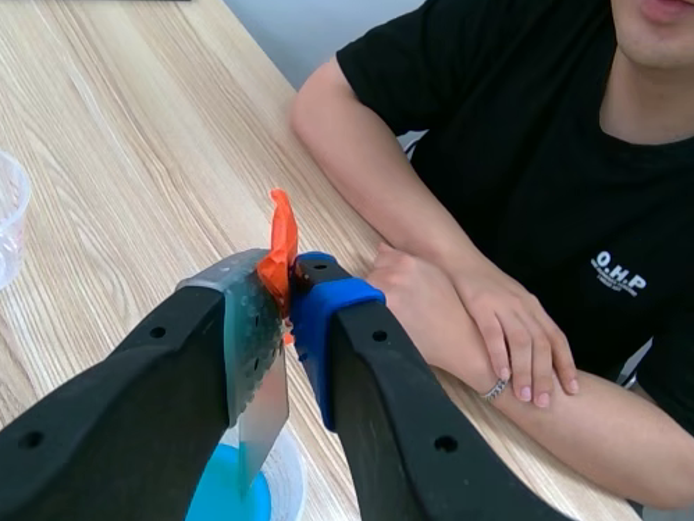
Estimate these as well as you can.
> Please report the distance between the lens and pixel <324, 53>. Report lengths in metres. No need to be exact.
0.91 m.
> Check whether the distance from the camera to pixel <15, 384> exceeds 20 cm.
Yes.
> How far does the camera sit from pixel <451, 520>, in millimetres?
55 mm.
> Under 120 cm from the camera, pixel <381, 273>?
Yes.
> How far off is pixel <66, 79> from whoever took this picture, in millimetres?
561 mm.
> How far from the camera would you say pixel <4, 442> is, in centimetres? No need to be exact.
6 cm.
